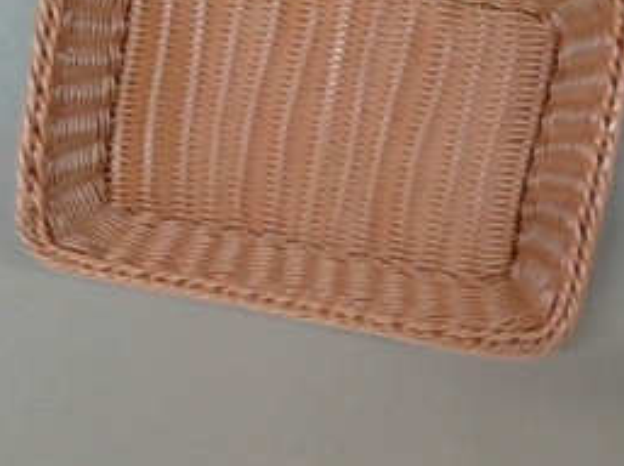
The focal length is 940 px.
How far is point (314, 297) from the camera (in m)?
0.58
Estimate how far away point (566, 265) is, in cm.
56.5
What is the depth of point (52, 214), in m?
0.58
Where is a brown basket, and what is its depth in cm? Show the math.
Location: (333, 108)
Endpoints: (34, 49), (610, 165)
Size in the image = √((610 − 34)² + (165 − 49)²) = 588 px
Actual size ≈ 34.5 cm
Depth = focal length × actual size ÷ size in the image = 940 × 34.5 ÷ 588 = 55.2 cm
